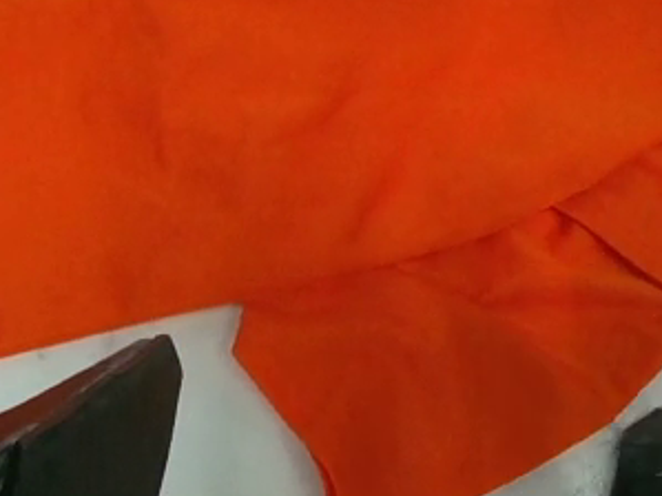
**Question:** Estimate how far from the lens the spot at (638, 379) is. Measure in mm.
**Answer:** 402

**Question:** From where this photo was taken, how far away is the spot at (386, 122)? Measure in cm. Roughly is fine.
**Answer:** 42

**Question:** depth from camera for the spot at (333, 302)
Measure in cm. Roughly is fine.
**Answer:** 38

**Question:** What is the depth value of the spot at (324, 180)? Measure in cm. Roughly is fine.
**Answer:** 40

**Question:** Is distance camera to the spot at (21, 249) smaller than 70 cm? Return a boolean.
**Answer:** True

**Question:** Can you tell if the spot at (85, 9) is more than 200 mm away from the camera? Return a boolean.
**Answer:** True

